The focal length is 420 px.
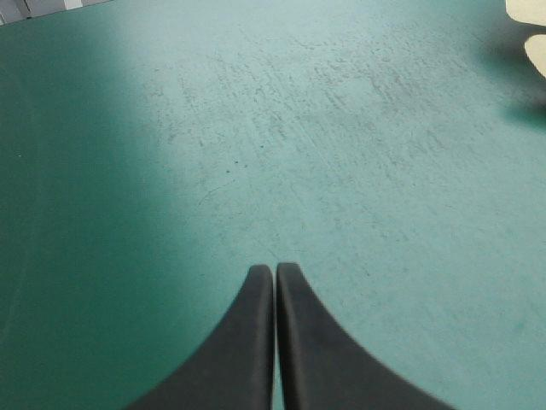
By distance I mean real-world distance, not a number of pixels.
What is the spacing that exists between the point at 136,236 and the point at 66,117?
7.71 inches

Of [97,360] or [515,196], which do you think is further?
[515,196]

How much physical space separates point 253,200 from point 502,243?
0.186 m

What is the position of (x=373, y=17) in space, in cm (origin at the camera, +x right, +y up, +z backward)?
(13.4, 21.5, -55.0)

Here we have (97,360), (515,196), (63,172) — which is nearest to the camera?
(97,360)

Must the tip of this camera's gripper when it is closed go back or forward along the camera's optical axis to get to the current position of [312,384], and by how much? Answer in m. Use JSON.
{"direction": "back", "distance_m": 0.056}

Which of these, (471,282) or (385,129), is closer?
(471,282)

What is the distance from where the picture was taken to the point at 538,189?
0.332 m

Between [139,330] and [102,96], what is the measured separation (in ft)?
0.961

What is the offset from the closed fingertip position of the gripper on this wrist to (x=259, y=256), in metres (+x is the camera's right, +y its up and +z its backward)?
(-0.009, -0.022, -0.190)

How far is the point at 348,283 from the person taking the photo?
289 millimetres

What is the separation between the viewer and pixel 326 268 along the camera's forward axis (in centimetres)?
29.8

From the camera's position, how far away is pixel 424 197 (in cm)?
33.5

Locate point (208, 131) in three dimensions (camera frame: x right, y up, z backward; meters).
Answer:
(-0.060, 0.051, -0.416)

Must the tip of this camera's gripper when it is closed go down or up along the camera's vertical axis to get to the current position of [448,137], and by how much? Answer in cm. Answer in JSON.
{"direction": "up", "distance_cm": 7.4}

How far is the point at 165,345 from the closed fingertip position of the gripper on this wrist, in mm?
180

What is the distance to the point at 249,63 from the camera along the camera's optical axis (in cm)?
49.8

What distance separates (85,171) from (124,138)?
0.051 meters

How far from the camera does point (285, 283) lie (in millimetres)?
102

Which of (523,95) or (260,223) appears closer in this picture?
(260,223)

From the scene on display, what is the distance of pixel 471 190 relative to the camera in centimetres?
33.6

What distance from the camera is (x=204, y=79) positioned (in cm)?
48.1

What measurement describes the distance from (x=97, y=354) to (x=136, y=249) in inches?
3.12

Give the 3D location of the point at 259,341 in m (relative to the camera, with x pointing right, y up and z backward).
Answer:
(-0.002, -0.029, -0.079)

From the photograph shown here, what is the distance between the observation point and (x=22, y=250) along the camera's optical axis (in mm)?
333

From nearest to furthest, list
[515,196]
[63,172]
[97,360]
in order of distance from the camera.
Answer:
[97,360]
[515,196]
[63,172]

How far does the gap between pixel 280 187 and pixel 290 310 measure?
26.7 centimetres
